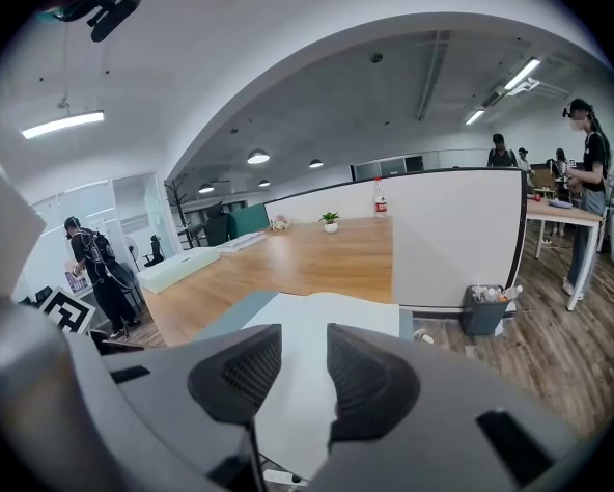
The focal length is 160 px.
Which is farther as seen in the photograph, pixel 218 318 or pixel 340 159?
pixel 340 159

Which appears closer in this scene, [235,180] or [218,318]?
[218,318]

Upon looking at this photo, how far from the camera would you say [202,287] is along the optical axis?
39.7 cm

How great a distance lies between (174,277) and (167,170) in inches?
127.30

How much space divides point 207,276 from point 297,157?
5879mm

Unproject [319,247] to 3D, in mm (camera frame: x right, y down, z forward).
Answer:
(45, 5, 540)

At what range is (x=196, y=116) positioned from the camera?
1.443 m

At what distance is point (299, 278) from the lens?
13.81 inches

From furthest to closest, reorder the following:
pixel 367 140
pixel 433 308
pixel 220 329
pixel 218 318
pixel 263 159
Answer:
pixel 367 140
pixel 263 159
pixel 433 308
pixel 218 318
pixel 220 329

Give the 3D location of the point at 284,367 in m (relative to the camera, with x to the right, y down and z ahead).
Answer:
(-0.024, 0.132, 0.143)

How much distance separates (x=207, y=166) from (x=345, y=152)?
4.819m

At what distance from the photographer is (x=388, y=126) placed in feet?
13.772

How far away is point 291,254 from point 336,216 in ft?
0.975

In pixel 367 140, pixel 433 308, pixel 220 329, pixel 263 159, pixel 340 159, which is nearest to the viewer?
pixel 220 329

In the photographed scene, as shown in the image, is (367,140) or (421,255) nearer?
(421,255)

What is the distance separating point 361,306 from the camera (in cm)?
21.5

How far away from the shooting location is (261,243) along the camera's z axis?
0.772 metres

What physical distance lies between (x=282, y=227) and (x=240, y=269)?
0.626m

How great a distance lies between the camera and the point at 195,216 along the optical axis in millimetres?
4351

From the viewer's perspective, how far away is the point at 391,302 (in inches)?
8.50

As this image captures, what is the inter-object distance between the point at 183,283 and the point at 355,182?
0.970 metres

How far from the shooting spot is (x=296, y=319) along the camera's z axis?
21.9 centimetres

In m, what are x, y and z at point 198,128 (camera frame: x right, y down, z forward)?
(-1.375, -1.511, 1.483)
